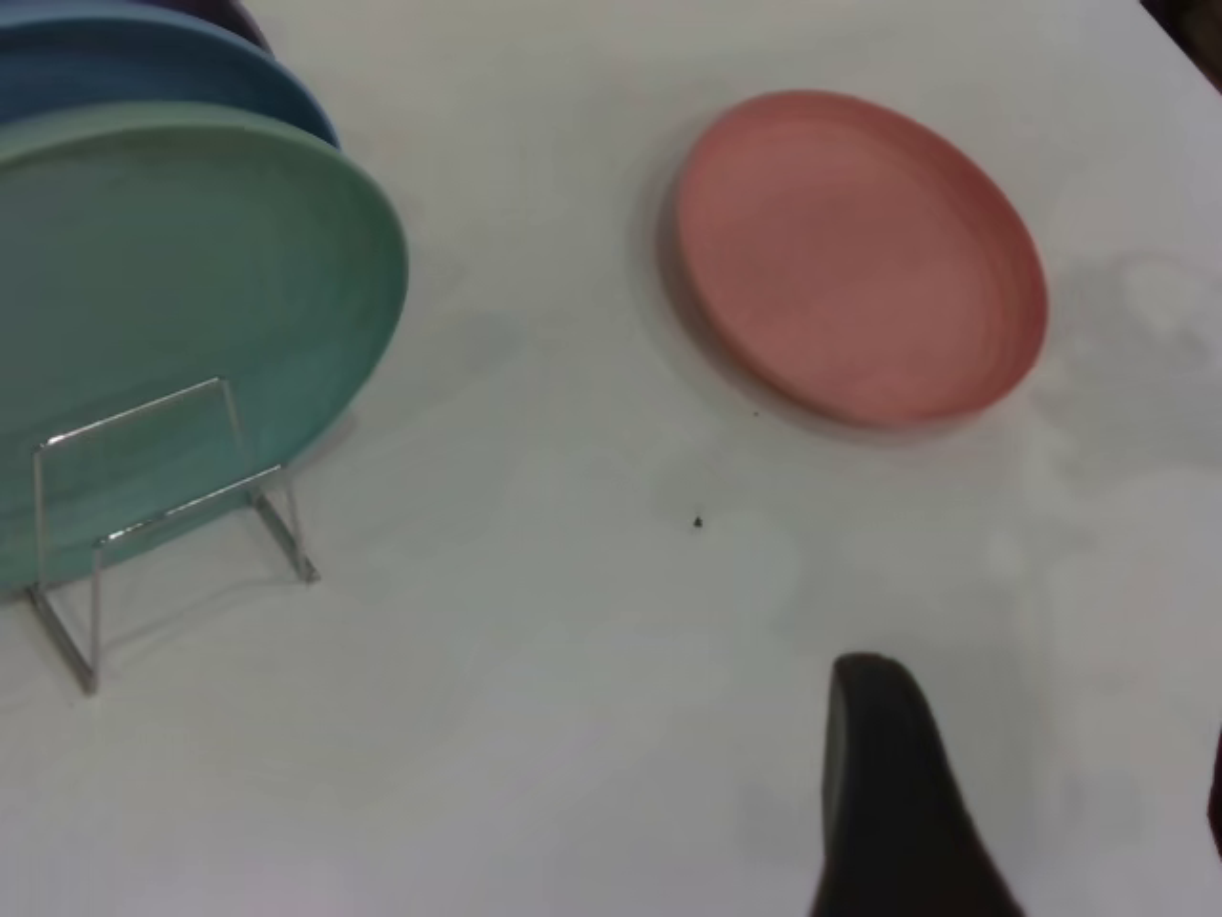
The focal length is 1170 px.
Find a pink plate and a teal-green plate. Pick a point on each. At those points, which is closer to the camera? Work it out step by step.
Pink plate: pixel (860, 262), depth ≈ 60.6 cm
Teal-green plate: pixel (188, 243), depth ≈ 33.9 cm
Comparison: 33.9 < 60.6
Answer: teal-green plate
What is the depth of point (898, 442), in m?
0.566
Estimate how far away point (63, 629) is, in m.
0.413
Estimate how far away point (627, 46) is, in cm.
63.4
